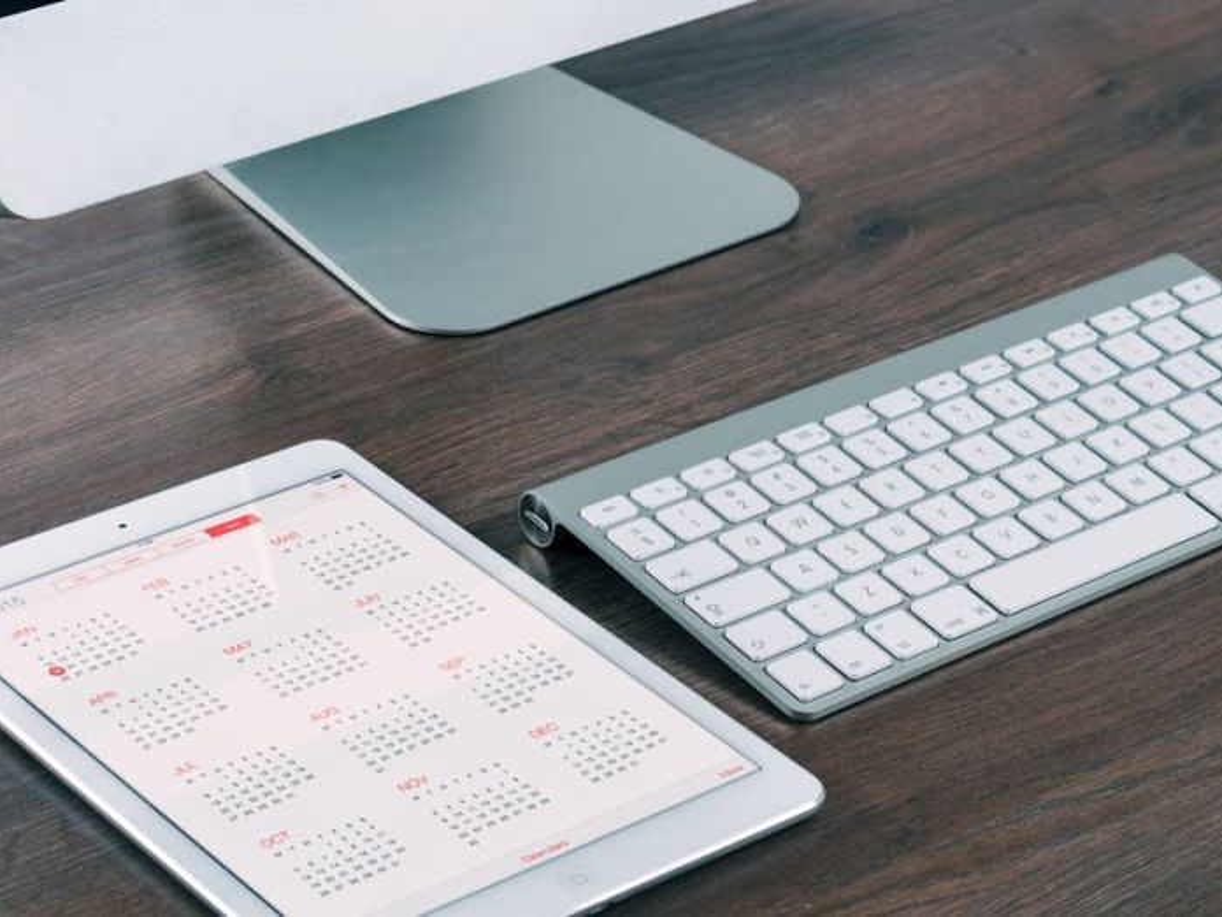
> Tell me the distance between the camera and the white wireless keyboard. In m, please.
Close to 1.041 meters.
> camera distance: the aluminum monitor stand less than the spacebar key at (1092, 554)? True or false?
false
> From the camera's point of view, is the silver tablet more than 1.3 meters away? True or false?
false
> Is the distance from the camera to the surface at (743, 464) smaller than the distance from the camera to the surface at (1038, 123)? True or false?
true
> Range to the surface at (1217, 468) (m)?
Looks like 1.054 meters.
> Compute the depth of the surface at (927, 466) in camera coordinates. In m, please.
About 1.046 meters from the camera.
> Could you tell me how far apart the white wireless keyboard at (984, 480) and the surface at (1038, 123) really are (m)?
My estimate is 0.306 meters.
